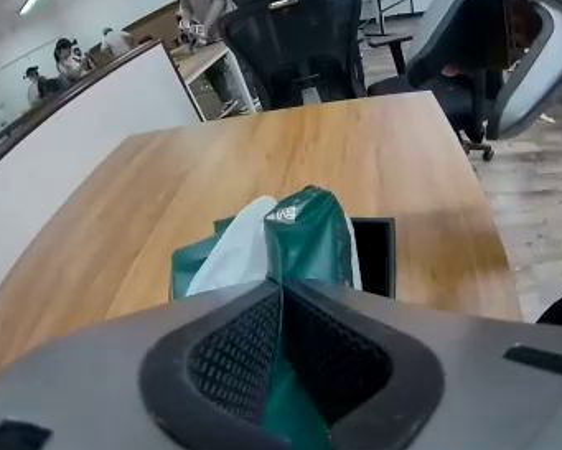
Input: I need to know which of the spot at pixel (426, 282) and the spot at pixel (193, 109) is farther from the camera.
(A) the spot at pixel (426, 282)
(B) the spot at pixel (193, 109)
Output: (B)
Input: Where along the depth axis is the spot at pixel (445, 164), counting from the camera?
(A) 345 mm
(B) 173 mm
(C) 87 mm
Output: (A)
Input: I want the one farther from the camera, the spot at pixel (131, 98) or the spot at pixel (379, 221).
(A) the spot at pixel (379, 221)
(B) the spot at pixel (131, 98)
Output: (B)
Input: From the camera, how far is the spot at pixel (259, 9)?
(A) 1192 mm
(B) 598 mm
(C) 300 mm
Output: (B)
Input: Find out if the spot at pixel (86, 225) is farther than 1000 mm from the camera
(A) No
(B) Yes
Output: (A)
